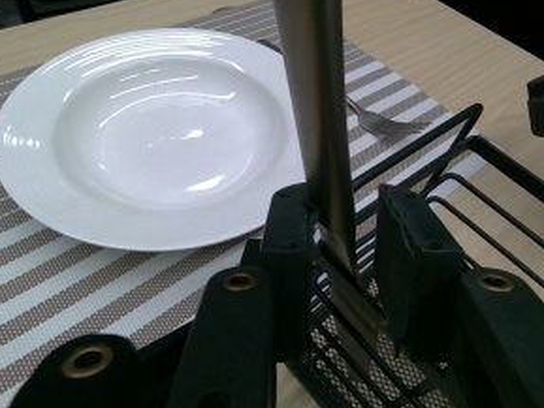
Operator: Depth estimate for the basket located at [522, 207], please. No need to be exact. Don't use digits.
Robot: Twenty-nine centimetres.
Operator: Depth estimate for the spot at [93, 143], please. No need to be exact. Don't use digits.
Robot: Twenty-nine centimetres.
Operator: Depth estimate for the spot at [275, 125], please. No need to be exact. Don't use digits.
Robot: Thirty centimetres.
Operator: Depth estimate for the spot at [177, 72], please. No need to be exact. Don't use digits.
Robot: Thirty-three centimetres.
